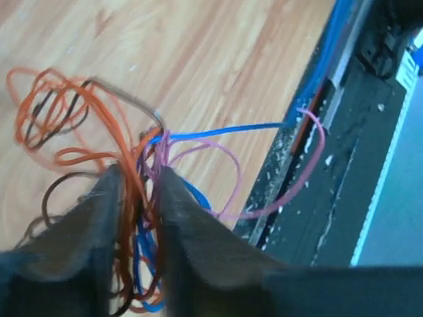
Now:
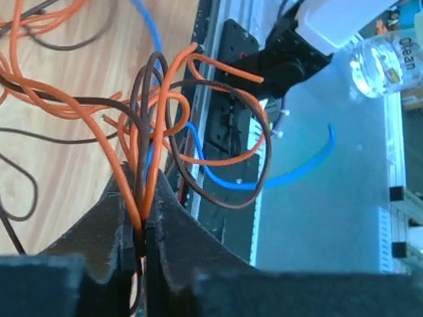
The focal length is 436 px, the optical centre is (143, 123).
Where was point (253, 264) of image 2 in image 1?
[377, 198]
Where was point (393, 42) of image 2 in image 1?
out of view
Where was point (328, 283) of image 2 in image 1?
on the gripper
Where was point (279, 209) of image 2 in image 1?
[416, 156]
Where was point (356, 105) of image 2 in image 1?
out of view
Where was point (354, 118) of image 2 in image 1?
out of view
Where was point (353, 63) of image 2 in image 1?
out of view
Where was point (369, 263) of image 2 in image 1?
out of view
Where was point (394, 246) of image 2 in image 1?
out of view
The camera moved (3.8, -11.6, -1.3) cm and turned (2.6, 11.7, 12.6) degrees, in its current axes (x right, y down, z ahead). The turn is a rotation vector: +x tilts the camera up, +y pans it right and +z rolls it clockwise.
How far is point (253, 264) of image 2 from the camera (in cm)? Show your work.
In image 1: (377, 198)
Lens distortion: small
Without the rotation = (377, 198) rotated by (-2.6, -11.7, -12.6) degrees = (286, 172)
Shift in y = 172 - 264 = -92 px
Pixels from centre = 172 - 123 = 49 px
Depth = (focal length × move down - pixels from centre × move ahead) / shift = (436 × (-11.6) - 49 × (-1.3)) / (-92) = (-5057.6 - (-63.7)) / (-92) = -4993.9 / (-92) = 54.3 cm
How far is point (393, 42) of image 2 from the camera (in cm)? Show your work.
In image 1: out of view, so can't triangulate
Estimated depth ≈ 79.7 cm
